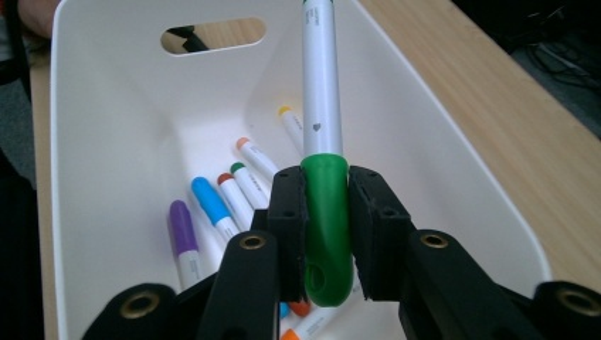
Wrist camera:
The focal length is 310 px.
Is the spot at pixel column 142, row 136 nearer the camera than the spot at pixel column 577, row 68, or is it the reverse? The spot at pixel column 142, row 136 is closer.
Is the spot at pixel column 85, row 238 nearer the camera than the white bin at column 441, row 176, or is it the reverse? The spot at pixel column 85, row 238 is closer.
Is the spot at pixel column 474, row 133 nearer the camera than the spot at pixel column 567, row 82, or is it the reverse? The spot at pixel column 474, row 133 is closer.
